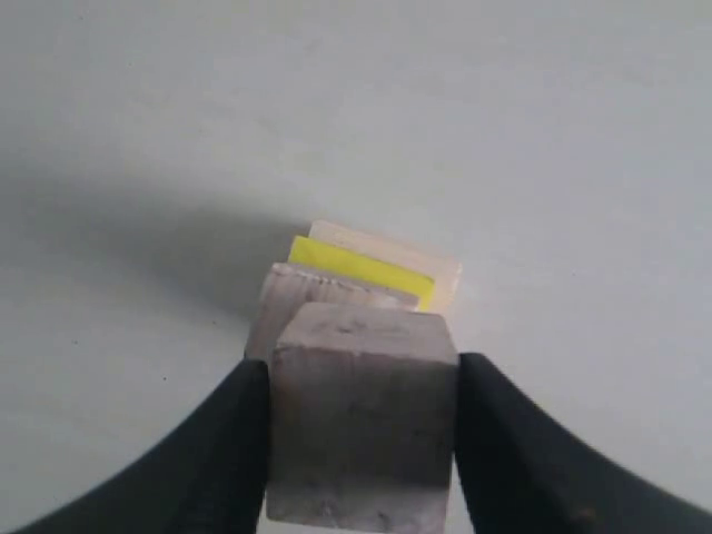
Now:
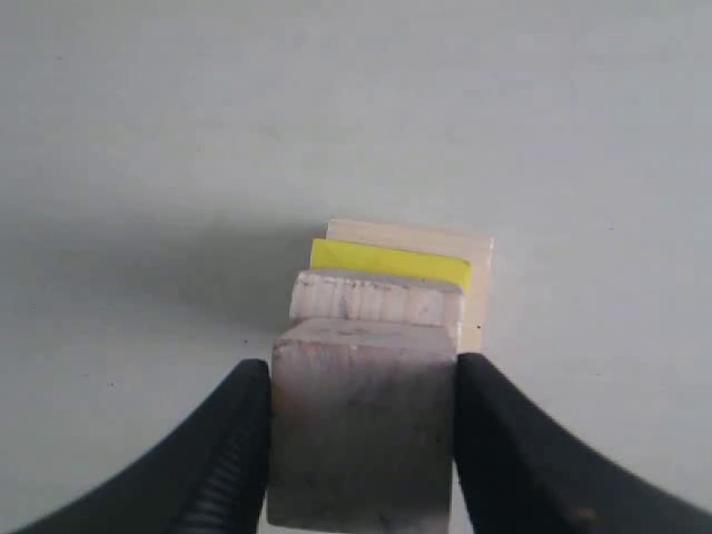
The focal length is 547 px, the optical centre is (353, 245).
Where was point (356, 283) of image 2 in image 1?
[324, 280]
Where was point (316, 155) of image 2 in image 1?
[311, 156]
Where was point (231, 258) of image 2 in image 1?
[213, 240]
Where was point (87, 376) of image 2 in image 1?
[52, 330]
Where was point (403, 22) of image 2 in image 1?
[413, 48]
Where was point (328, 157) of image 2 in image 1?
[322, 161]
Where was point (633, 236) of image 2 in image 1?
[590, 283]
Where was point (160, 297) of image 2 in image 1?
[137, 266]
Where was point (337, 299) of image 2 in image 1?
[304, 292]
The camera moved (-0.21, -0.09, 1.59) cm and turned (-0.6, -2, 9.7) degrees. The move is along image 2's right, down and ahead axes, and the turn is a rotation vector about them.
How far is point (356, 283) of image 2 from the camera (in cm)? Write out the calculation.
Same point in image 1: (324, 280)
Lens distortion: small
Without the rotation = (324, 280) rotated by (0.6, 2, -9.7) degrees = (349, 277)
Parallax in x = 349 − 356 = -7 px, too small to triangulate
Depth ≈ 15.6 cm
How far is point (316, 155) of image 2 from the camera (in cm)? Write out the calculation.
Same point in image 1: (311, 156)
Lens distortion: small
Without the rotation = (311, 156) rotated by (0.6, 2, -9.7) degrees = (315, 157)
Parallax in y = 157 − 155 = 2 px, too small to triangulate
Depth ≈ 35.0 cm
